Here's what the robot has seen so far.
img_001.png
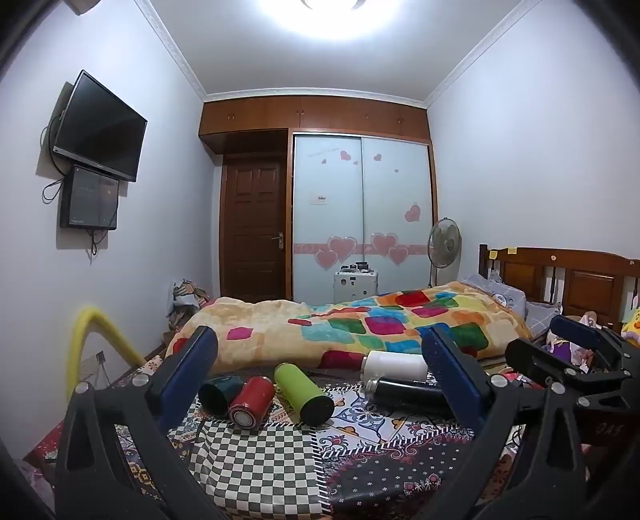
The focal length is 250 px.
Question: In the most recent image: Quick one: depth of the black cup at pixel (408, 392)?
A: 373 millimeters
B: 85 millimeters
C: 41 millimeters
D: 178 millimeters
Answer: A

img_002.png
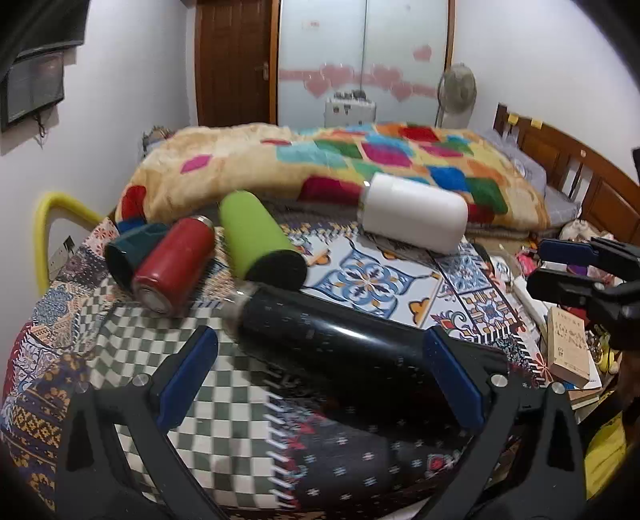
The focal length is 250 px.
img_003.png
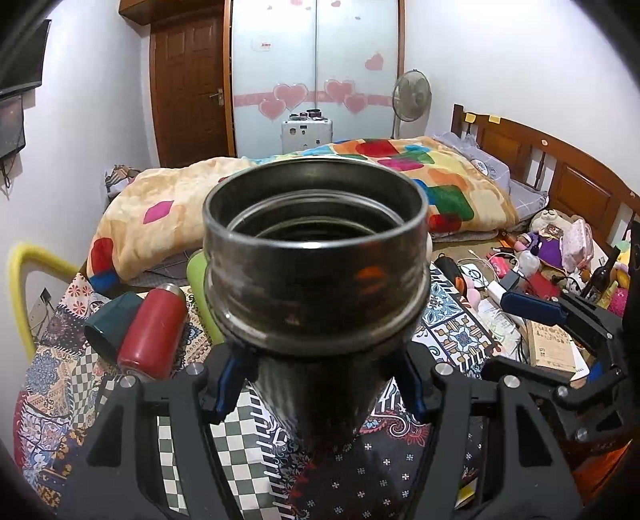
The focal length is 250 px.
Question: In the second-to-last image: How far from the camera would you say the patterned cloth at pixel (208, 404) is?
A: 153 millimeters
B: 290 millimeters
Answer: A

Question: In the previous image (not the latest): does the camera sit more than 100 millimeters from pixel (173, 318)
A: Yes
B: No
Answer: A

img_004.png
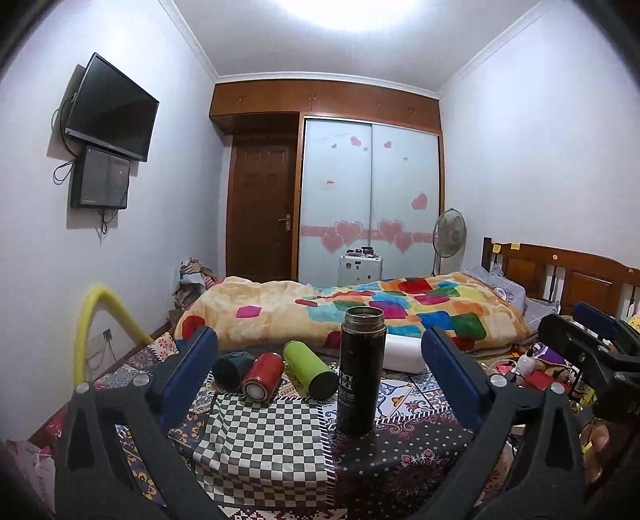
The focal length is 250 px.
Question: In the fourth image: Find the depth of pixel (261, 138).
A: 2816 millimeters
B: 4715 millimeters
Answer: A

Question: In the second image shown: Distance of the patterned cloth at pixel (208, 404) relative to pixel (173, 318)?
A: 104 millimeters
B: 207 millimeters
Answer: A

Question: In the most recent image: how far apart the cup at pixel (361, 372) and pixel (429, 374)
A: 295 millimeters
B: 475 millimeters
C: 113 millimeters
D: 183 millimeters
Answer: A

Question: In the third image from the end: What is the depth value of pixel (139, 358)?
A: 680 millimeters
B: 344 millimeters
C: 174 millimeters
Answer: C

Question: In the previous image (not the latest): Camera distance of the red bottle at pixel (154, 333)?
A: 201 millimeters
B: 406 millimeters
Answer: A

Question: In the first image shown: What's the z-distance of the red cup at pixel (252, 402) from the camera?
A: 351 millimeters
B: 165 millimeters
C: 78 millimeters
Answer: A

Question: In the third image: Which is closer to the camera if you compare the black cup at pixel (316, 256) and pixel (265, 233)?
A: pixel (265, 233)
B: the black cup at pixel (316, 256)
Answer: B

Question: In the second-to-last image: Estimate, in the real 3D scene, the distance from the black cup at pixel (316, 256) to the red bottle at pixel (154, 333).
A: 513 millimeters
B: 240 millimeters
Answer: B

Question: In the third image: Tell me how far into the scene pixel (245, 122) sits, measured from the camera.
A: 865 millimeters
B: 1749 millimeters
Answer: B

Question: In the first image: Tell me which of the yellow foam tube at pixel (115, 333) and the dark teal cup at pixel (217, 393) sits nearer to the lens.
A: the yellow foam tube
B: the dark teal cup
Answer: B

